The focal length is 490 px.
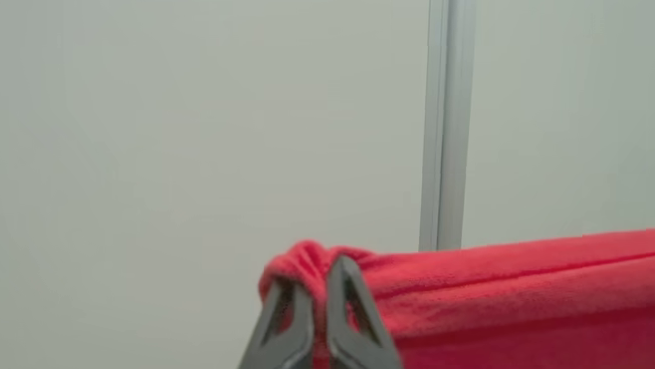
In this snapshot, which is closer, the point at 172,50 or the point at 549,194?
the point at 172,50

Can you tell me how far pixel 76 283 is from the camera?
531 mm

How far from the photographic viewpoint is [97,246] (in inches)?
21.10

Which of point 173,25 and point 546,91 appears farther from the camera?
point 546,91

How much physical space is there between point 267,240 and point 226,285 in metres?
0.074

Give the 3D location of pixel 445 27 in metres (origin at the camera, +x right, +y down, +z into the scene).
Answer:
(0.152, -0.201, 0.646)

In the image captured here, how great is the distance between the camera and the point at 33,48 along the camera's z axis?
50.5 cm

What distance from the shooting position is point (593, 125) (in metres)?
0.730

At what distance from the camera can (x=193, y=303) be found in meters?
0.574

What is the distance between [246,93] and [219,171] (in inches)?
3.74

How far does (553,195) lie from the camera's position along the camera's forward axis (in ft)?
2.358

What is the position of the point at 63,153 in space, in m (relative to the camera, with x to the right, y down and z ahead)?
(-0.280, -0.034, 0.520)

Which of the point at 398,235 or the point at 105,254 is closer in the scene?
the point at 105,254

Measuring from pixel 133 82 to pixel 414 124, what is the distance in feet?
1.124

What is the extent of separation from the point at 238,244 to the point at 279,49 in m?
0.235

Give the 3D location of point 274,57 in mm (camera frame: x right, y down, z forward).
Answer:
(-61, -147, 584)

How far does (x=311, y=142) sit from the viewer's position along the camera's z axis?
60.7 cm

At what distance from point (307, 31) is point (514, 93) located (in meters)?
0.300

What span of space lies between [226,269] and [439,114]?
339 mm

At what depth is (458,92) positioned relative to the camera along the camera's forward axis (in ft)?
2.154

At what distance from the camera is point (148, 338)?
56.0 centimetres
